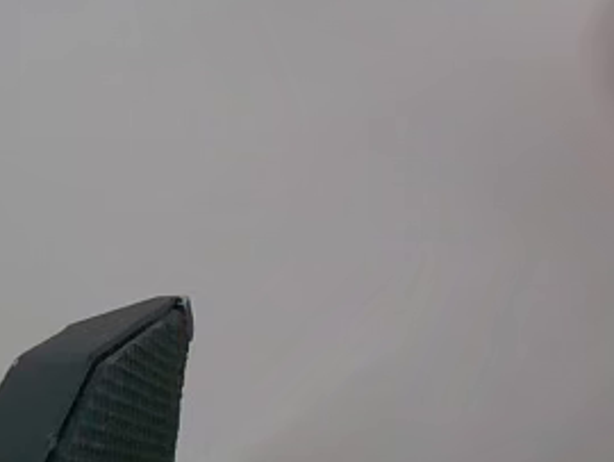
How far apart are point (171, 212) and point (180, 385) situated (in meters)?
0.102

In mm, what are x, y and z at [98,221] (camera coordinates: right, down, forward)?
(-45, -2, 200)

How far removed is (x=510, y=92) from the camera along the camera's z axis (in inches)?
9.03

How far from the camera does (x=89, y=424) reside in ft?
0.242

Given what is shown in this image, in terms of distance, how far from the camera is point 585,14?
25.3cm

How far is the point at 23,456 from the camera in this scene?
0.223ft

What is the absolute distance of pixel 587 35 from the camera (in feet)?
0.805

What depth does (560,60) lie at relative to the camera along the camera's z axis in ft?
0.781

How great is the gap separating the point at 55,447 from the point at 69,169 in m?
0.150

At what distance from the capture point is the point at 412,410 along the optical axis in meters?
0.162

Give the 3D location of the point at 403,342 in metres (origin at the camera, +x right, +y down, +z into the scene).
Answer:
(0.019, 0.022, 0.174)

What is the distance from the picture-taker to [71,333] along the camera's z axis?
91 mm

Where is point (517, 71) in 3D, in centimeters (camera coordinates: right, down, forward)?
(5.6, -4.2, 23.5)

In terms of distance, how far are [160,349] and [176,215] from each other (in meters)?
0.108

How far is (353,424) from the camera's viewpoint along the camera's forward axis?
0.524 feet
